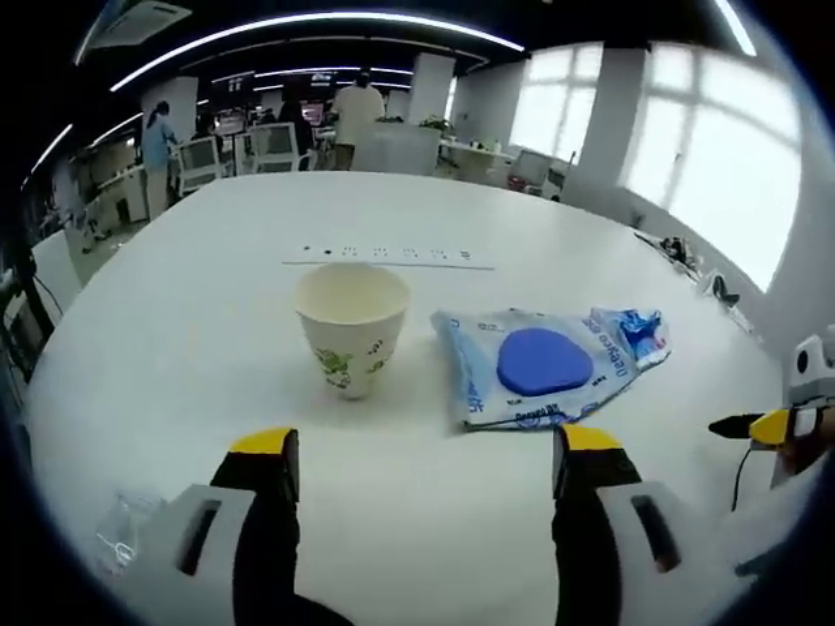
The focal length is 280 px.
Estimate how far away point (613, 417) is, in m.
0.205
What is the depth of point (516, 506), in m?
0.140
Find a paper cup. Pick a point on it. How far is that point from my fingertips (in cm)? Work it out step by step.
Where the fingertips would meet: pixel (421, 416), depth ≈ 12.4 cm
Paper cup: pixel (352, 326), depth ≈ 14.1 cm
Forward = object depth - fingertip depth = 14.1 - 12.4 = 1.7 cm
Right of the fingertips ≈ -3.6 cm
Down from the fingertips ≈ -4.2 cm
Distance = sqrt(forward^2 + right^2 + down^2) = sqrt(1.7^2 + (-3.6)^2 + (-4.2)^2) = 5.8 cm
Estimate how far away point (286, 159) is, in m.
1.909
